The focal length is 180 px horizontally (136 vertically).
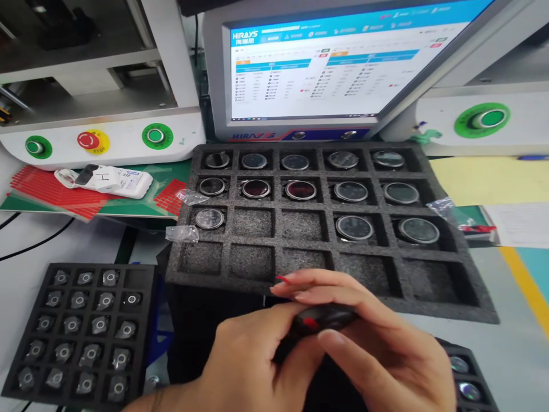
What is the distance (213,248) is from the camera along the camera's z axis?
10.13 inches

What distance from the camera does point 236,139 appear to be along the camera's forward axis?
0.351 m

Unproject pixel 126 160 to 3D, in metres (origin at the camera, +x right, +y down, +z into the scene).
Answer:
(-0.276, -0.119, 0.284)

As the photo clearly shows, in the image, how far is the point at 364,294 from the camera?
0.153m

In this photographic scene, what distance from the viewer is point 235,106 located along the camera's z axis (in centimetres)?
28.3

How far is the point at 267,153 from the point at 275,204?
13.1cm

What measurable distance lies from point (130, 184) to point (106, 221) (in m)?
0.513

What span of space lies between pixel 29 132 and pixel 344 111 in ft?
2.073

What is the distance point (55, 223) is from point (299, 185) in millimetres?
656

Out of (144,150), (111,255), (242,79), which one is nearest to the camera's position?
(242,79)

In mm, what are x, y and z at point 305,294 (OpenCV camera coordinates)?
(20, 82, 144)

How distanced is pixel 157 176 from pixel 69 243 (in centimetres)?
49.9

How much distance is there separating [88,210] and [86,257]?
475 millimetres

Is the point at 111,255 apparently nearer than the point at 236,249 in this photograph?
No

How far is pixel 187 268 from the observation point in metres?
0.239

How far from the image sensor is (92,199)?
0.265 metres

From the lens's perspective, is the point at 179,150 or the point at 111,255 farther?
the point at 111,255

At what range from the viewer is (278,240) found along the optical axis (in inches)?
10.52

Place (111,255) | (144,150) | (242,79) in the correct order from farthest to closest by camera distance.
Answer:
(111,255)
(144,150)
(242,79)

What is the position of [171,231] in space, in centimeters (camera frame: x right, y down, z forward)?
(-14.5, 5.2, 23.9)

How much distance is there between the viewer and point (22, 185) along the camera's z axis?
0.238 metres

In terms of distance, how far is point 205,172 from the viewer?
0.294 meters
